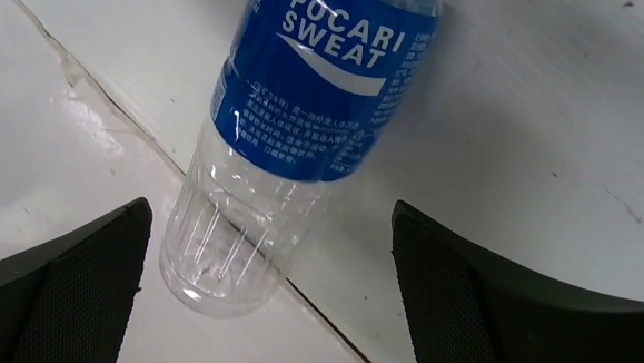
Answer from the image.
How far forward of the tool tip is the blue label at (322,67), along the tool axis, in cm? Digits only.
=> 2.1
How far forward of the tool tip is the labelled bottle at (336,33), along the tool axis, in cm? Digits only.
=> 2.4
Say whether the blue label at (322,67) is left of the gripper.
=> No
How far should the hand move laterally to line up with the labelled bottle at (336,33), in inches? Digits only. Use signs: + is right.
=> +0.8
